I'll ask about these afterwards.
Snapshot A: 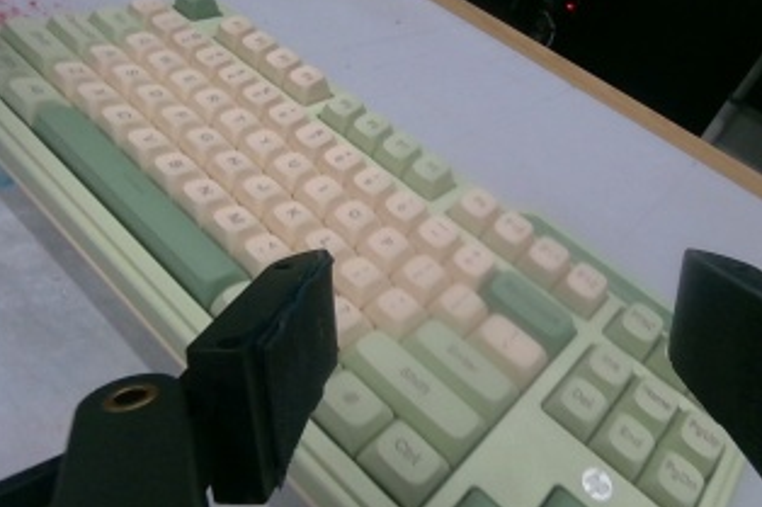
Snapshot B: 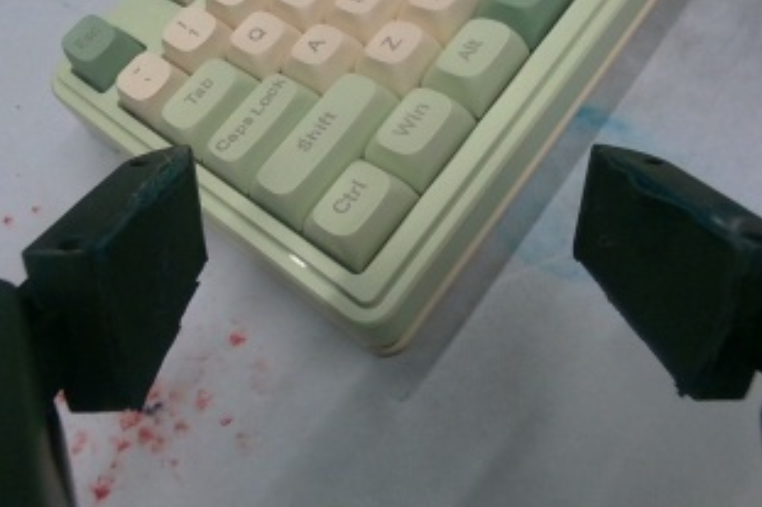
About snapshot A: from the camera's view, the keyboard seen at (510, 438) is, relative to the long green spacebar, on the right.
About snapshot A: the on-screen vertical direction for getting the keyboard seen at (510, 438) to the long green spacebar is up
